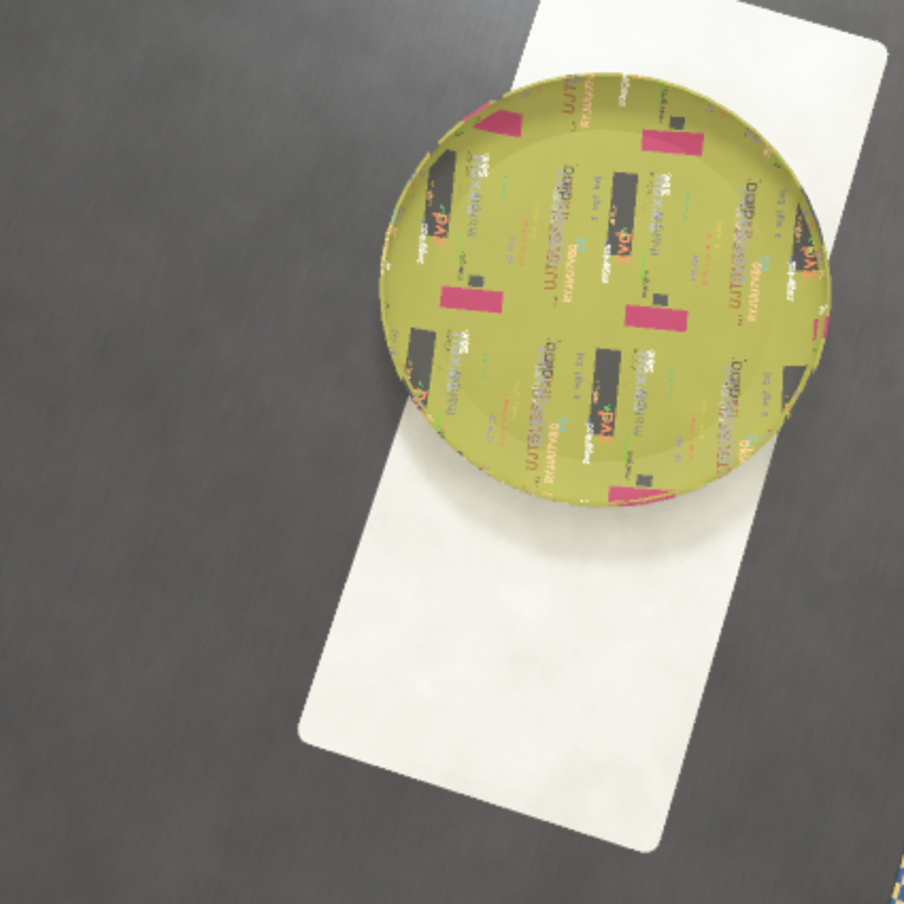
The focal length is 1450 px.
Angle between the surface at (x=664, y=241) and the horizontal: 0°
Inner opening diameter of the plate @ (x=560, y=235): 24.3 centimetres
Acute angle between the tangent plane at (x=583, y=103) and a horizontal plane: 23°
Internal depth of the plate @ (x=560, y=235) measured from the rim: 1.7 centimetres
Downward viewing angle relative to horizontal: 80°
